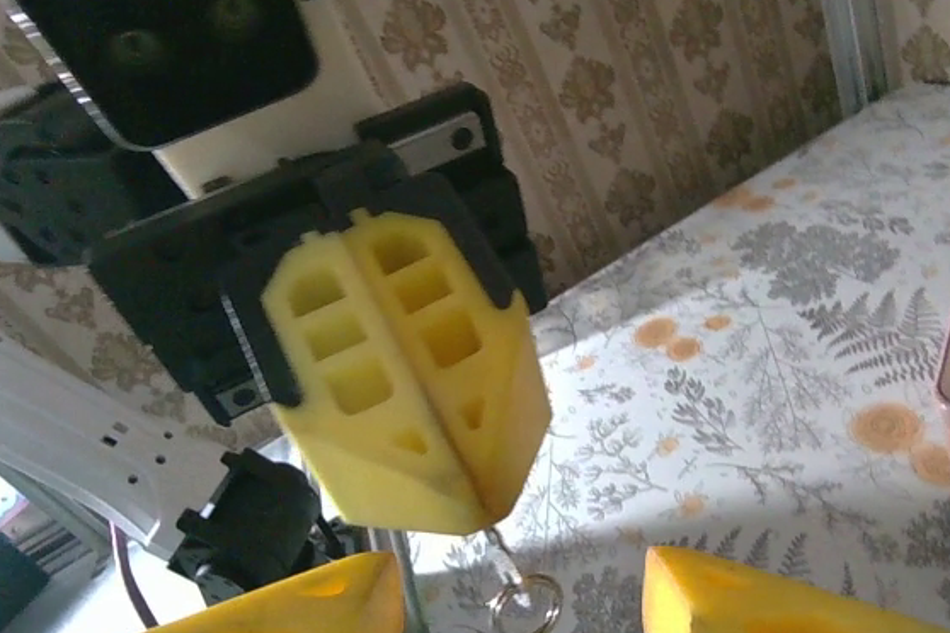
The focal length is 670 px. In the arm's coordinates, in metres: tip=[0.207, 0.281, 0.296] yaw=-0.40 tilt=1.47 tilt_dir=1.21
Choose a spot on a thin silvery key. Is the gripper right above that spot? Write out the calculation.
Thin silvery key: pixel (506, 560)
Going straight down, the gripper lands: below the picture
Error right in the picture: about -0.124 m
Error up in the picture: about 0.241 m
Picture right, in the arm's axes = (cos(yaw), sin(yaw)) = (cos(-0.40), sin(-0.40)) = (0.921, -0.389)
Picture up, in the arm's axes = (-sin(yaw), cos(yaw)) = (0.389, 0.921)
Move = error right * picture right + error up * picture up = -0.124 * (0.921, -0.389) + 0.241 * (0.389, 0.921) = (-0.020, 0.270) m
New position = tip + move = (0.207, 0.281) + (-0.020, 0.270) = (0.187, 0.551) m
Distance to move = sqrt((-0.020)^2 + 0.270^2) = 0.271 m
Lined up (within 0.02 m)? 0.271 >= 0.02, so no
